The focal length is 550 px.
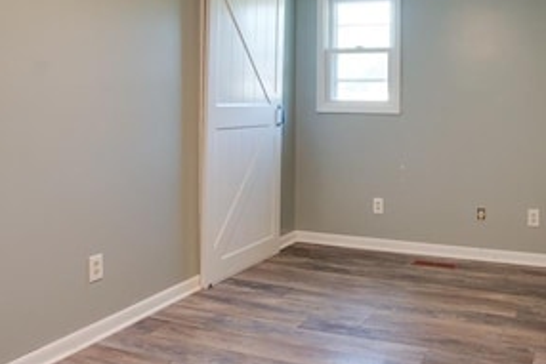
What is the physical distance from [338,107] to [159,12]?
178 centimetres

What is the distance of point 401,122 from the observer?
4.26m

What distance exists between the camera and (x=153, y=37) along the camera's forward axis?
323cm

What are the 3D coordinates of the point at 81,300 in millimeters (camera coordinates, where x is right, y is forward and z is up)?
(-893, 3074, -549)

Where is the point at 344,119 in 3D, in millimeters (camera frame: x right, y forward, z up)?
(606, 4505, 531)

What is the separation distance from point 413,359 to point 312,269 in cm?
150

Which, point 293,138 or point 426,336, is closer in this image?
point 426,336

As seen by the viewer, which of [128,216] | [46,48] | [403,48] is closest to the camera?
[46,48]

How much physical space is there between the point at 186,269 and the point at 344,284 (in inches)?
39.6

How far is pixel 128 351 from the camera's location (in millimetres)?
3005

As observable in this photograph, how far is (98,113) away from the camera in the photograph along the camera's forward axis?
2989 millimetres

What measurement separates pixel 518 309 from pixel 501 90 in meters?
1.62

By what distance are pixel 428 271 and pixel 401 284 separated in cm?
35

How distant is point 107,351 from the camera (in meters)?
3.03

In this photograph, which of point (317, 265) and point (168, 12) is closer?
point (168, 12)

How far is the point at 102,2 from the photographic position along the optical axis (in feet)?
9.54

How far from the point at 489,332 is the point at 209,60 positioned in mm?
2319

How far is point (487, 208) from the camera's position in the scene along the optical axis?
4012mm

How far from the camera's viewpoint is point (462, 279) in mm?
3708

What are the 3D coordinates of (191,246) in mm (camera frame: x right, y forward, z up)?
(-469, 3735, -382)

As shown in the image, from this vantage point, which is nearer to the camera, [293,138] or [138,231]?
[138,231]

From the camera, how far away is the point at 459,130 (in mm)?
4029

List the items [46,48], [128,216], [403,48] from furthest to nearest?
[403,48]
[128,216]
[46,48]
